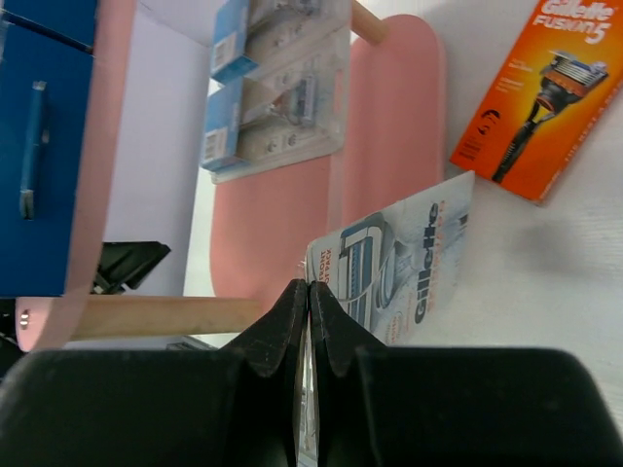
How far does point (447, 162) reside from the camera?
42.5cm

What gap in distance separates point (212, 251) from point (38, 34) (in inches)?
10.37

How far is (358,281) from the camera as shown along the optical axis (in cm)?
16.7

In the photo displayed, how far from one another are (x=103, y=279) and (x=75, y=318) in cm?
30.9

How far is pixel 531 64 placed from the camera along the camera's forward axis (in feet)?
1.157

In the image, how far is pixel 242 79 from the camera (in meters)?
0.364

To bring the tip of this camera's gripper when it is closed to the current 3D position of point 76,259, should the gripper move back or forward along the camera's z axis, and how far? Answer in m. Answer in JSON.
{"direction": "forward", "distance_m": 0.026}

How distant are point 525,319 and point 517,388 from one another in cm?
37.3

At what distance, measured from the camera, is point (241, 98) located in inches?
14.30

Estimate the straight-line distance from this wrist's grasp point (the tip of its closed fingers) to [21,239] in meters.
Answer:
0.111

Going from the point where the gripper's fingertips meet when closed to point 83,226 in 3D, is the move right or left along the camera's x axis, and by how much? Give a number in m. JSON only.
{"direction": "left", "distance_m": 0.100}

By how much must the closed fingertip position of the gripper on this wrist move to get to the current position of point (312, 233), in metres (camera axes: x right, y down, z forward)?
(0.006, -0.018, 0.145)

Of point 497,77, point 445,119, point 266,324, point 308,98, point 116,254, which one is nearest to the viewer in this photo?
point 266,324

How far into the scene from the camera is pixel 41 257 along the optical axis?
0.153 m

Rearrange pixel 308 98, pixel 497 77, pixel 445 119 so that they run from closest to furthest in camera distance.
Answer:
pixel 308 98
pixel 497 77
pixel 445 119

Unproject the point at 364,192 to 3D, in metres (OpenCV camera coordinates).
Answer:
(0.068, -0.050, 0.478)

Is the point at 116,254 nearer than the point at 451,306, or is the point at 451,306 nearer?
the point at 451,306

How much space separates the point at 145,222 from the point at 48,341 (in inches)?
28.12

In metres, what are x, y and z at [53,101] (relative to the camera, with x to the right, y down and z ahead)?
(-0.108, -0.055, 0.160)

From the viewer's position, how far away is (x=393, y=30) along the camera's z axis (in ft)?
1.555

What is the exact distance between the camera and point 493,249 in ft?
1.247

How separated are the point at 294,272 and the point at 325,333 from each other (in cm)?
21.8

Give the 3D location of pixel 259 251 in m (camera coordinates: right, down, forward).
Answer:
(-0.045, 0.017, 0.343)

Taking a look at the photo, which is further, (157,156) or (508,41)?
(157,156)

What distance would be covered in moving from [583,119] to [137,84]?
0.847 metres

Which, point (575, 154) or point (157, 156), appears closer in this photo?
point (575, 154)

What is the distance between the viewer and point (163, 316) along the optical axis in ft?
0.887
